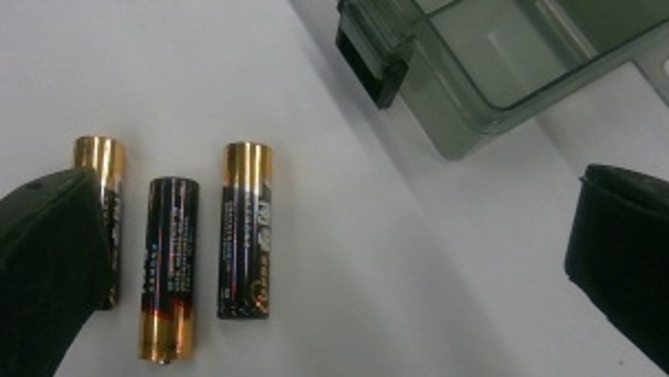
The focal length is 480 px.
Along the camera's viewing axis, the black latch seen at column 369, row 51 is 0.129 m out.
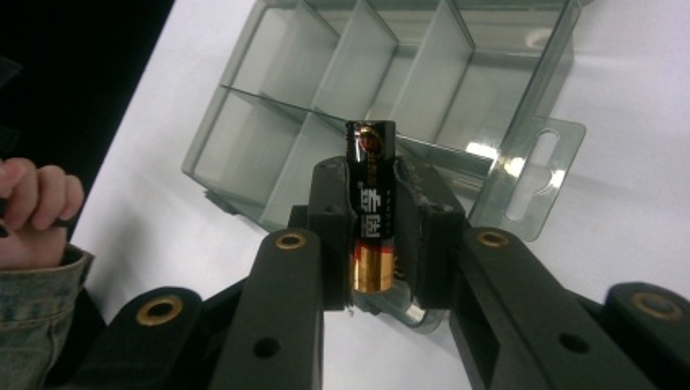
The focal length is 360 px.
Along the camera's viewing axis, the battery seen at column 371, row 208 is 0.097 m out.
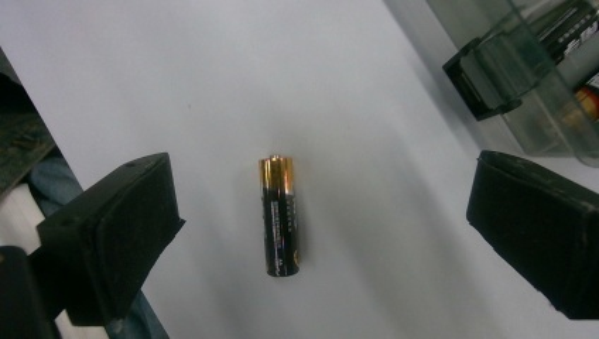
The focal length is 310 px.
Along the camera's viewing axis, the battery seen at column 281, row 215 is 0.125 m out.
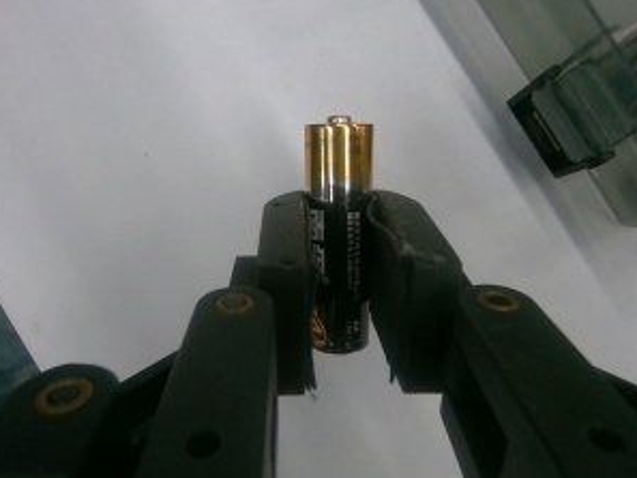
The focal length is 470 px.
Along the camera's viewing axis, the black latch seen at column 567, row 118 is 0.114 m out.
